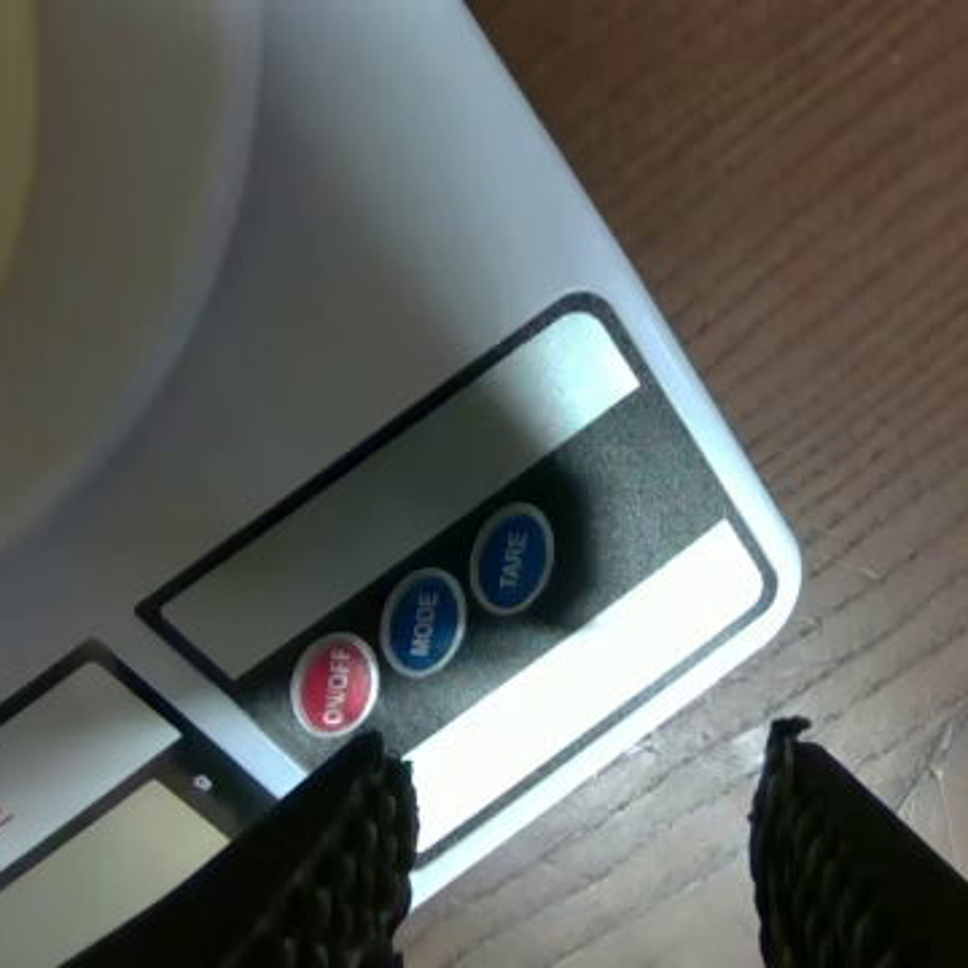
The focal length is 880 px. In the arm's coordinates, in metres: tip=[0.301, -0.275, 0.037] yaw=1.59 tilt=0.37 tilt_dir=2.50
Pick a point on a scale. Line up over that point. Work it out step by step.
Scale: at (410, 525)
Going straight down, the gripper lands at: (539, 692)
Offset right in the image ~ -0.017 m
Offset up in the image ~ 0.025 m
Image right, in the arm's axes = (cos(yaw), sin(yaw)) = (cos(1.59), sin(1.59)) = (-0.019, 1.000)
Image up, in the arm's axes = (-sin(yaw), cos(yaw)) = (-1.000, -0.019)
Move = offset right * image right + offset up * image up = -0.017 * (-0.019, 1.000) + 0.025 * (-1.000, -0.019) = (-0.025, -0.017) m
New position = tip + move = (0.301, -0.275) + (-0.025, -0.017) = (0.276, -0.292) m
Length of the move = sqrt((-0.025)**2 + (-0.017)**2) = 0.030 m
Already lined up (within 0.02 m)? 0.030 >= 0.02, so no
